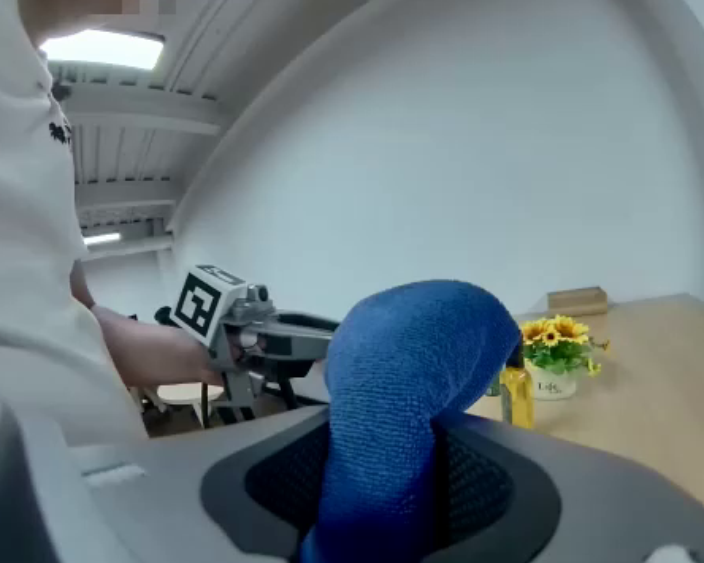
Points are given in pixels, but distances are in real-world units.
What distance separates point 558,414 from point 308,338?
1.622 feet

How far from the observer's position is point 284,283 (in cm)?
194.7

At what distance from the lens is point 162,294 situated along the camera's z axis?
4.102 meters

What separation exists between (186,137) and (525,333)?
3.506 m

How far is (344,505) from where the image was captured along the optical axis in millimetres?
72

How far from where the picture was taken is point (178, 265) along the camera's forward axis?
4.075m

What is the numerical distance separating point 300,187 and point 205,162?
1623 millimetres

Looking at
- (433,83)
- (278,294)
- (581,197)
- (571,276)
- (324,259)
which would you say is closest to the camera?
(581,197)

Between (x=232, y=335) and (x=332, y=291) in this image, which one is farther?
(x=332, y=291)

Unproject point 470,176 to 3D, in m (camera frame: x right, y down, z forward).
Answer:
(0.515, -0.474, 0.943)

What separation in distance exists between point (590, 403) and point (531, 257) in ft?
2.302

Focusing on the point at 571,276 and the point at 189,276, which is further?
the point at 571,276

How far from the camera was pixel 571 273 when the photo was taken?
2.442ft

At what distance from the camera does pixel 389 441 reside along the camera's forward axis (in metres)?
0.075

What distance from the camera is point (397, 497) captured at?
2.65 inches

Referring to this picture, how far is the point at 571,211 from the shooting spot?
705 millimetres

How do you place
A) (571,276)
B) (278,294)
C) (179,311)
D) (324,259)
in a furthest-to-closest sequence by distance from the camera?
(278,294) → (324,259) → (571,276) → (179,311)

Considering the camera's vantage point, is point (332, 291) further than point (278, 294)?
No

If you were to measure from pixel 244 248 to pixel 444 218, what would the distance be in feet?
6.273

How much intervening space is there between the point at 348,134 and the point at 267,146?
85.1 cm

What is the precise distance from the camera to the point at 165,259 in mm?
4085

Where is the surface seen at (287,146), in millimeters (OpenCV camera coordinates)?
(-484, -984, 1631)

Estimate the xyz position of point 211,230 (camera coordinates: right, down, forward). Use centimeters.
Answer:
(-171.4, -62.1, 273.7)
